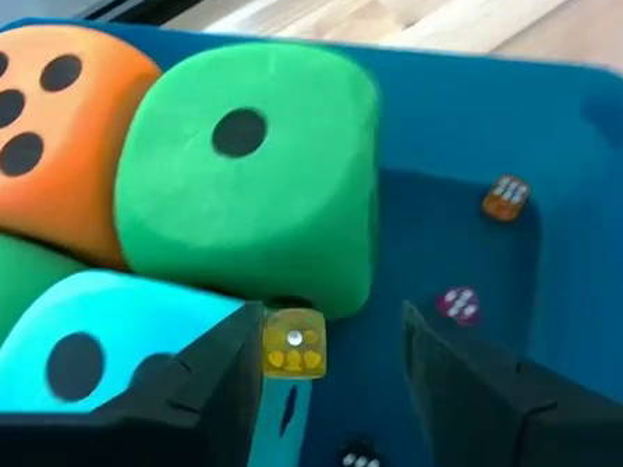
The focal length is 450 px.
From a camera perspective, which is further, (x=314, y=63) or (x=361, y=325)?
(x=361, y=325)

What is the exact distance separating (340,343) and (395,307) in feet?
0.091

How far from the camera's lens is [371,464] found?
16.9cm

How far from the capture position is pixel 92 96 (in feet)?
0.488

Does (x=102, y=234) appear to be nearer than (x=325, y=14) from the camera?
Yes

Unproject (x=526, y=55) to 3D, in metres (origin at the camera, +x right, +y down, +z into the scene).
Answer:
(0.106, -0.088, 0.227)

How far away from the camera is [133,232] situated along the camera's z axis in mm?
134

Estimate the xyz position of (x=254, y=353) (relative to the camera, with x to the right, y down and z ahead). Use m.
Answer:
(-0.011, 0.023, 0.086)

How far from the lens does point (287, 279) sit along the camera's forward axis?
0.434 feet

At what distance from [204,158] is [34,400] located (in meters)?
0.080

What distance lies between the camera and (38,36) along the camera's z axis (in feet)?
0.537

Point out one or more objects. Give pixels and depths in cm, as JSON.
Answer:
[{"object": "blue tray", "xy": [595, 149], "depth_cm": 15.8}, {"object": "yellow die", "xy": [293, 342], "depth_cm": 10.3}, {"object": "purple die", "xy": [457, 307], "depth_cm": 17.5}, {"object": "orange cube", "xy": [11, 123], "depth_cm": 14.8}, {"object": "teal cube", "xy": [81, 360], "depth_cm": 11.5}, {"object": "green cube", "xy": [248, 179], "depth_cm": 12.9}]

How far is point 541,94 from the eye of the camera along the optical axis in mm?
153

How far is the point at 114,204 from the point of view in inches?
5.45

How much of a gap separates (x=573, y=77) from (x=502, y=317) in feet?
0.301

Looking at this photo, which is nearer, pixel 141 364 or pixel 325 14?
pixel 141 364

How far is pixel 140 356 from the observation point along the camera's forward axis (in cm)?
11.3

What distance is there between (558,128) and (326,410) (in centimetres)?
13.7
